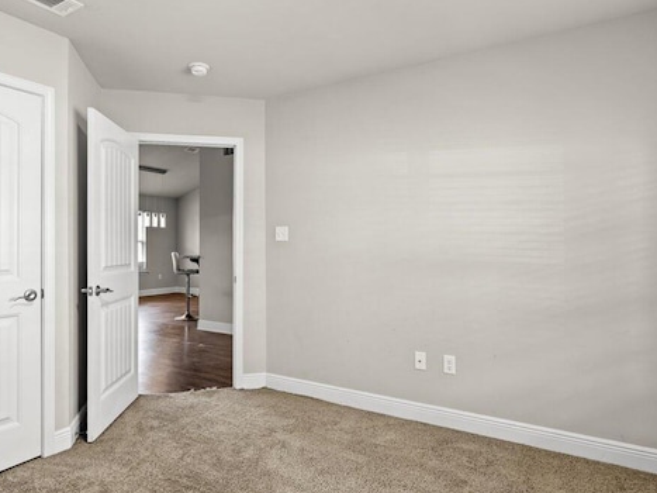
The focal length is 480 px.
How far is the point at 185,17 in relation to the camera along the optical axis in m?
2.54

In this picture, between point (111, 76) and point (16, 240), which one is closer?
point (16, 240)

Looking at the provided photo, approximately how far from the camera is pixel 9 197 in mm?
2404

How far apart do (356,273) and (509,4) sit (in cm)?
191

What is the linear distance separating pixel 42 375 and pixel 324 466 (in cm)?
164

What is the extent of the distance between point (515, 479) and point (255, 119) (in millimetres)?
3095

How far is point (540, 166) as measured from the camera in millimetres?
2933

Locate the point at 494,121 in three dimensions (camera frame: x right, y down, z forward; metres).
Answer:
(1.03, -0.78, 3.07)

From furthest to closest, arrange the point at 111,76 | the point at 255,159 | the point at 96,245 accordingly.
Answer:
1. the point at 255,159
2. the point at 111,76
3. the point at 96,245

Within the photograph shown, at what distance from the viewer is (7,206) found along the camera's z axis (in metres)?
2.40

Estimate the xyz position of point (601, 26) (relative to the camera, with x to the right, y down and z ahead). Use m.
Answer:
(1.49, -1.21, 2.76)

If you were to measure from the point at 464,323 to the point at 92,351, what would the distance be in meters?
2.33

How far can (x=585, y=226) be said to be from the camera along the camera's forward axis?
110 inches

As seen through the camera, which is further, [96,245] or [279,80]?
[279,80]

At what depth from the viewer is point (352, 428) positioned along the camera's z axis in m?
3.11

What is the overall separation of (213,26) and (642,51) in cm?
231

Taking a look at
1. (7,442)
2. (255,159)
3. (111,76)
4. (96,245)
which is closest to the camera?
(7,442)

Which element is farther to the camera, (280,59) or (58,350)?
(280,59)

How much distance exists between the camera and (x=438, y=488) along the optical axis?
2369mm

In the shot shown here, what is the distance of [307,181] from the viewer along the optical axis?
378 cm

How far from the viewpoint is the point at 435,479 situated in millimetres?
2455

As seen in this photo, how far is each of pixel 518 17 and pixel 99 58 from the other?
2.53 metres

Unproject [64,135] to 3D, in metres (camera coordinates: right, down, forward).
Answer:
(-1.54, -0.64, 2.68)
